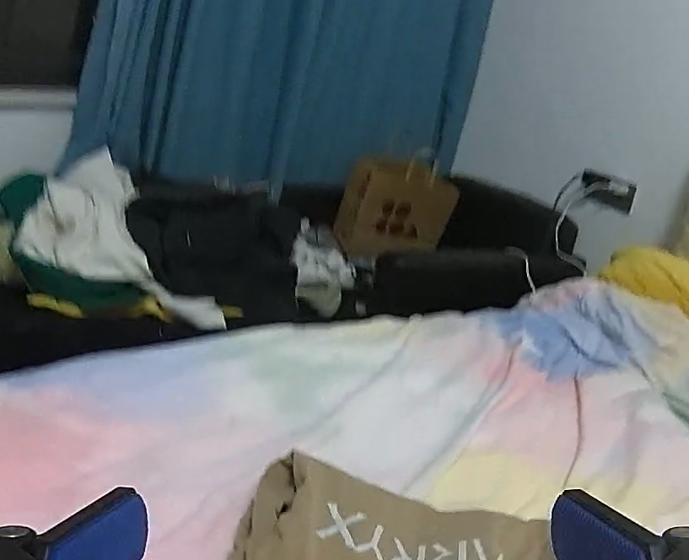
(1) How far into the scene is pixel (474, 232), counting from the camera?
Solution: 1.93m.
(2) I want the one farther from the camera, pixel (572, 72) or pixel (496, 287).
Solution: Pixel (572, 72).
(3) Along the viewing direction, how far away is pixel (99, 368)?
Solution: 0.68m.
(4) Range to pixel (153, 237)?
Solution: 1.37m.
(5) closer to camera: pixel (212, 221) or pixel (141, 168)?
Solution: Pixel (212, 221).
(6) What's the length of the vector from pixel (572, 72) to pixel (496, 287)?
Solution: 0.83m.
